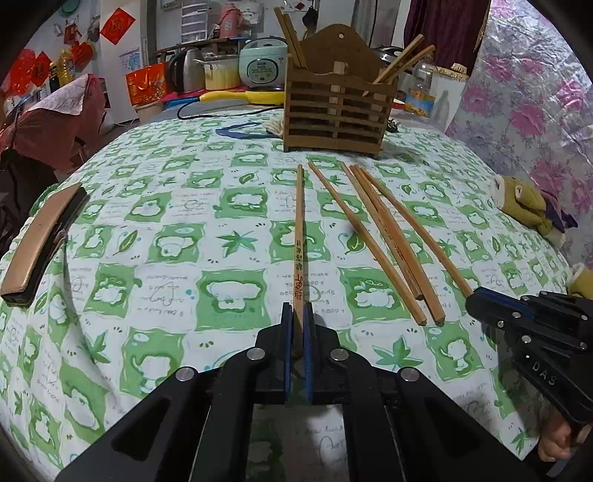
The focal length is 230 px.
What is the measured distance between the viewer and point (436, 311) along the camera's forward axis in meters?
0.131

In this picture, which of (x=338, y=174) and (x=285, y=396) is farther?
(x=338, y=174)

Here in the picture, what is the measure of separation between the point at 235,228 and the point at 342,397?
0.144m

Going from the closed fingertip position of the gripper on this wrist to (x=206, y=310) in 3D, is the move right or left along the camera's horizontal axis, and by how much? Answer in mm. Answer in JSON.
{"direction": "left", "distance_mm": 53}

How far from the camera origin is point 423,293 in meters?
0.142

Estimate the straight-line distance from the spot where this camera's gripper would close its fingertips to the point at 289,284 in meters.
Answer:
0.020

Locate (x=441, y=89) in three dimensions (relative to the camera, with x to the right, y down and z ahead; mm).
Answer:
(596, -670, 617)

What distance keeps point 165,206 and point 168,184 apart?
44mm

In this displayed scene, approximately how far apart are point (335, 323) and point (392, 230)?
0.102 m

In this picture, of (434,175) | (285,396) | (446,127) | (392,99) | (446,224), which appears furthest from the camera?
(446,127)

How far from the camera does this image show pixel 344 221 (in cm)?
19.2

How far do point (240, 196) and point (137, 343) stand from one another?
152mm

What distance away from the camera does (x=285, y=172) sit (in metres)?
0.241

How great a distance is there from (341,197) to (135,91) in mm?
2065

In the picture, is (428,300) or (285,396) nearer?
(285,396)

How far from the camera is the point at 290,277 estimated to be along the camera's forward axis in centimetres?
14.8

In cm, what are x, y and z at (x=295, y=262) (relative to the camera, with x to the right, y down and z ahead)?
(-0.1, 0.7, 15.2)

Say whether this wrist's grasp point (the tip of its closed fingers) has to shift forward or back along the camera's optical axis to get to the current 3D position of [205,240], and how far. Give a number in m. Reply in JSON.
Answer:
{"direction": "forward", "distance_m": 0.031}

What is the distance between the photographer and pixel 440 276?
0.160 m

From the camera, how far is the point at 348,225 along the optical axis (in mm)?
188

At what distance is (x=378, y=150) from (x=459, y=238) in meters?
0.177

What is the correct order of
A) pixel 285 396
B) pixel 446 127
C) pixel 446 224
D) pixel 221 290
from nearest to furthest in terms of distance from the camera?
pixel 285 396 < pixel 221 290 < pixel 446 224 < pixel 446 127

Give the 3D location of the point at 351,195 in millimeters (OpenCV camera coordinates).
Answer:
(55, -58, 222)

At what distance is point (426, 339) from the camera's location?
4.78 inches

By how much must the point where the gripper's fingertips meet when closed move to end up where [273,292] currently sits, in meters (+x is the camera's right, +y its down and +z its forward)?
(-0.014, -0.010, 0.008)

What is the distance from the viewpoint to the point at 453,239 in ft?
0.628

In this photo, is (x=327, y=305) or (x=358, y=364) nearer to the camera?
(x=358, y=364)
